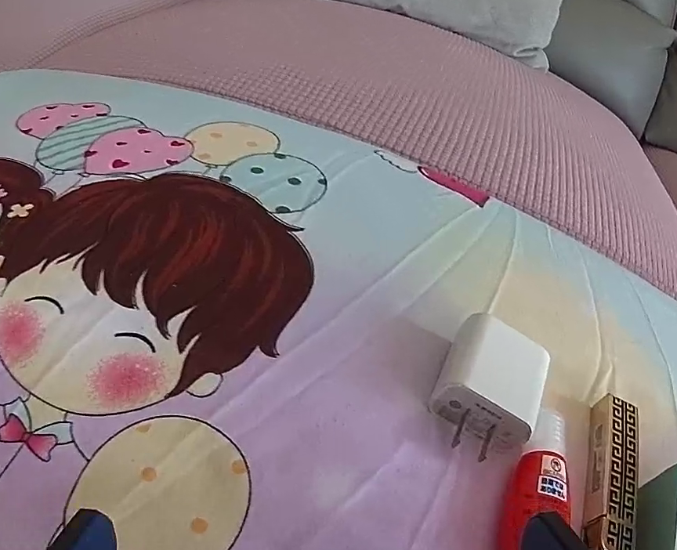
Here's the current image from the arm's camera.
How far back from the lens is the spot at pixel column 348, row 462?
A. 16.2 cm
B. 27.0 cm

A

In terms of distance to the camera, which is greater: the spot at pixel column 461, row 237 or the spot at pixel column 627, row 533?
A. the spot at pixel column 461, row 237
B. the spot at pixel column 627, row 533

A

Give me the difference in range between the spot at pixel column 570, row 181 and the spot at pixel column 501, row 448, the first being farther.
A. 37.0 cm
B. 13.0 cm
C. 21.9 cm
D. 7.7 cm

C

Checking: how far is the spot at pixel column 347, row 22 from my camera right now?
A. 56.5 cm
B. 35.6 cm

A

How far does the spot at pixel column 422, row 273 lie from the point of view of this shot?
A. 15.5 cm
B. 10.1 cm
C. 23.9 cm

C

